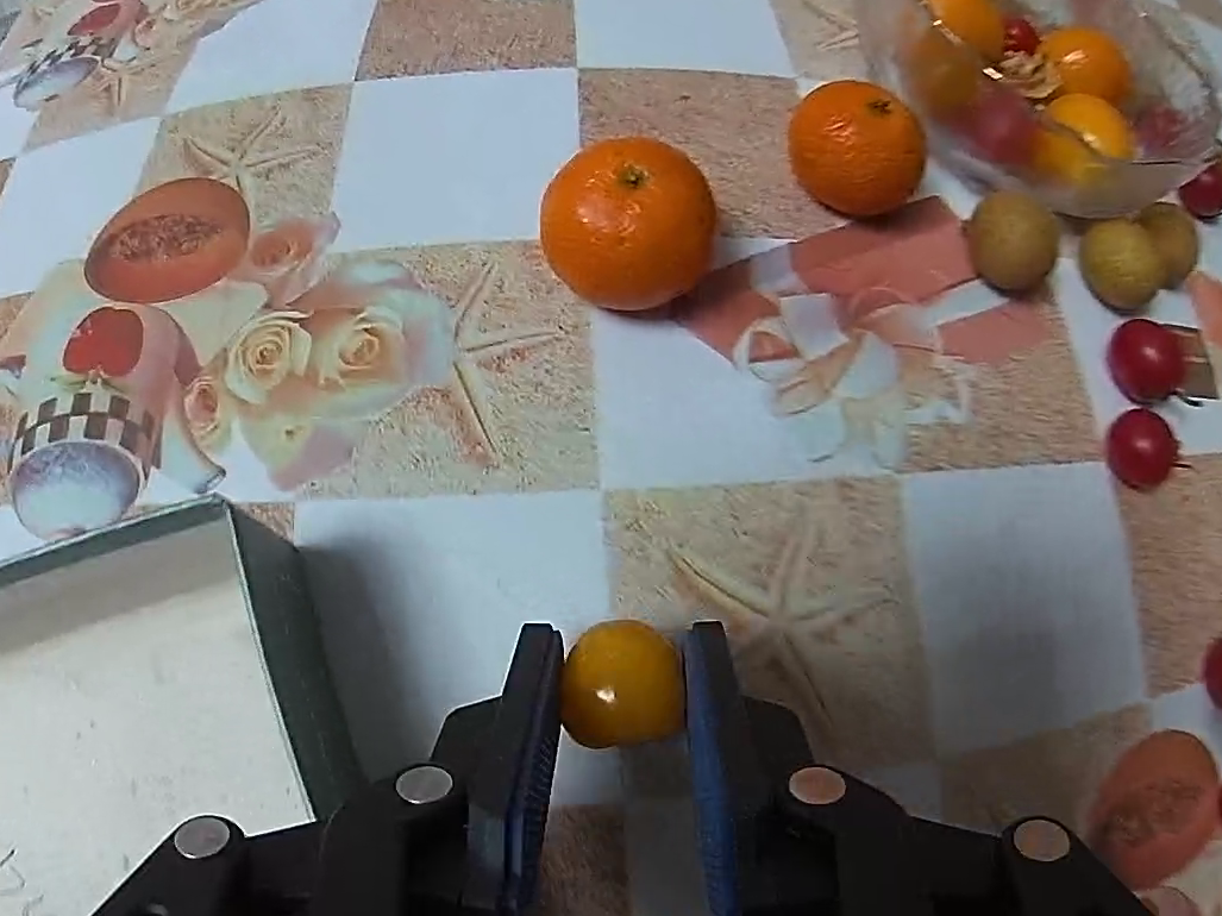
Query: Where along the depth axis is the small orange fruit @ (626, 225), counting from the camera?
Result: 0.143m
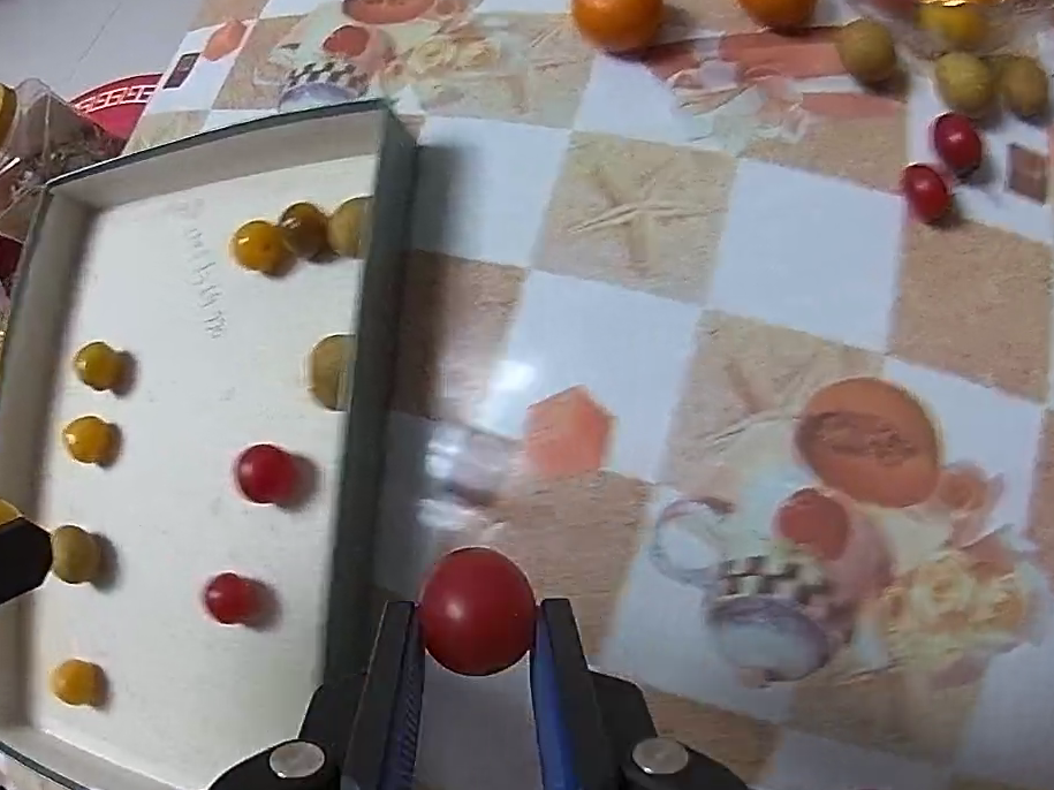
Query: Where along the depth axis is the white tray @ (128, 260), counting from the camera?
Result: 0.323m
